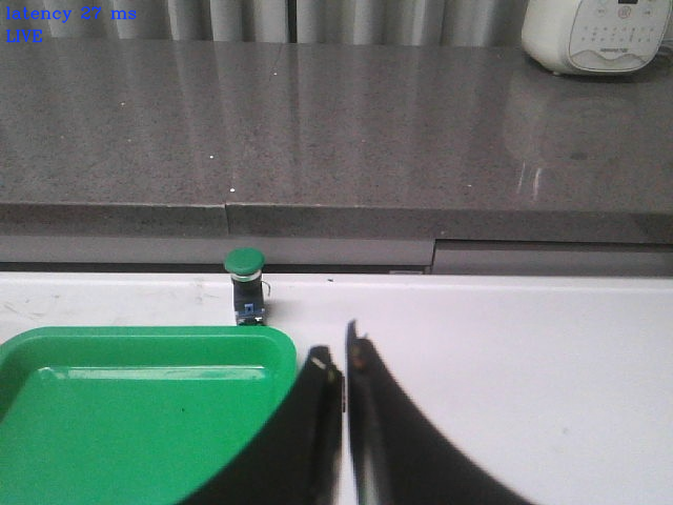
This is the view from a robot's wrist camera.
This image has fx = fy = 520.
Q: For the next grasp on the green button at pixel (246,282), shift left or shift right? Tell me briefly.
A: Easy: left.
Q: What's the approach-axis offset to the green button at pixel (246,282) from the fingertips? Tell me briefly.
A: About 347 mm along the axis.
